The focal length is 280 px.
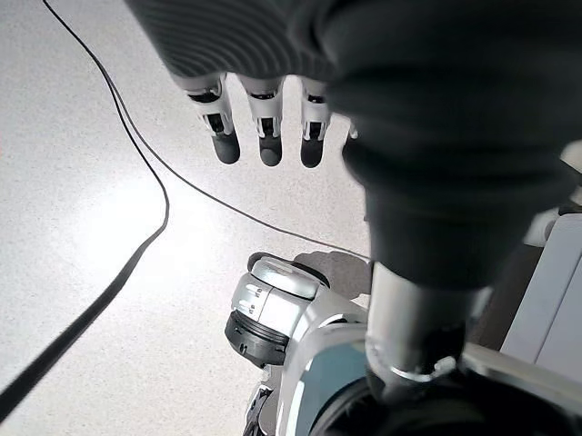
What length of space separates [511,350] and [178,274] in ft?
2.24

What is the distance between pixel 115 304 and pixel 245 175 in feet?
1.30

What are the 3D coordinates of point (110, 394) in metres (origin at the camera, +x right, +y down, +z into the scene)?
(-0.368, 0.327, 0.585)

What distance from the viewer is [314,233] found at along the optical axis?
2.128ft

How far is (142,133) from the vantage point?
0.61 meters

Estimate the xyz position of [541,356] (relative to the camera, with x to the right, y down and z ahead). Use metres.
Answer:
(0.436, 0.202, 0.477)

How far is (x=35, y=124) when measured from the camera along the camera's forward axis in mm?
599

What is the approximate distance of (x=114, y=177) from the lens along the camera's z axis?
1.987 feet

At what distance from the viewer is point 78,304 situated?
589 millimetres

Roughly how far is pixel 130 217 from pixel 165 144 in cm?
17.7

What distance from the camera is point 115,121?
611 mm

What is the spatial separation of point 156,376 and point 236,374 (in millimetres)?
168

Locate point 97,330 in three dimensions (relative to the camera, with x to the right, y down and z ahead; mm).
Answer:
(-397, 193, 590)

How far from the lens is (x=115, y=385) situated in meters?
0.59

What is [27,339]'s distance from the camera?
0.58 metres

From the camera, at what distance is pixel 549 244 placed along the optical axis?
1.878 feet

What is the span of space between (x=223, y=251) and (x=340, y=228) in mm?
277

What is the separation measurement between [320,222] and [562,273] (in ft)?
1.51
